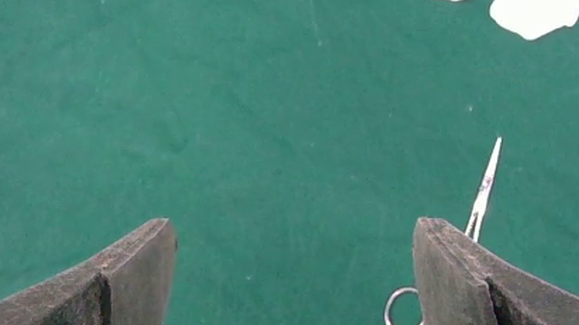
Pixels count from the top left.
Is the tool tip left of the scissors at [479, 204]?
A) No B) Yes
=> B)
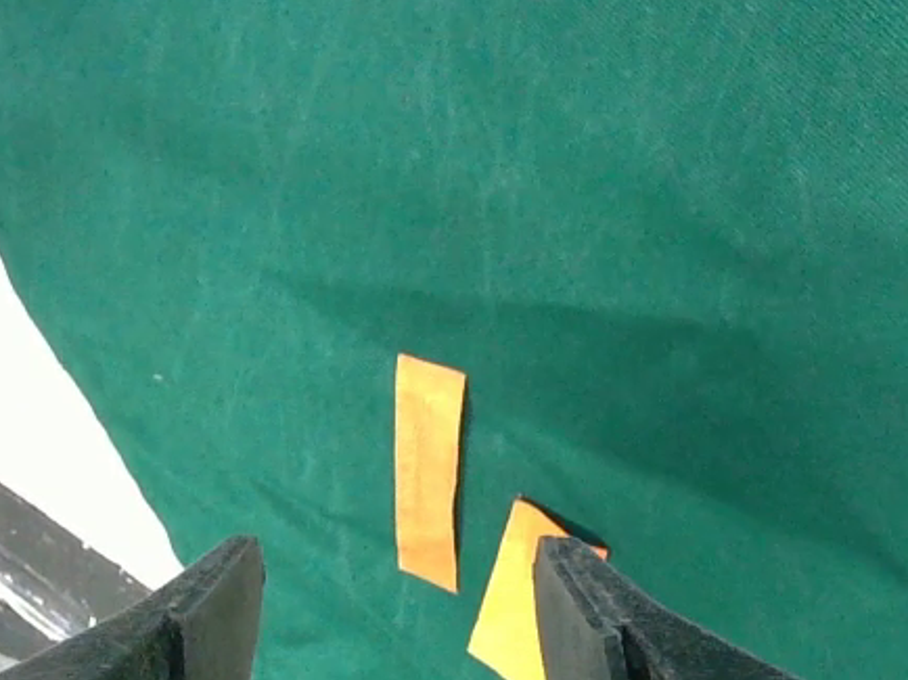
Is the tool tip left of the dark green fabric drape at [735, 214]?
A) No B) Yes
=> B)
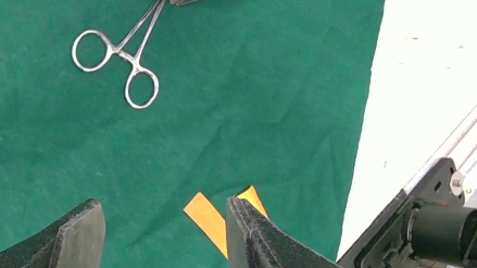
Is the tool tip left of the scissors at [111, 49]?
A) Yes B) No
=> B)
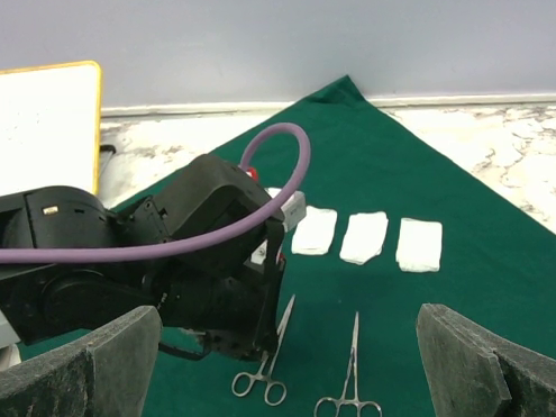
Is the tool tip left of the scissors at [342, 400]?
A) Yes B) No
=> A)
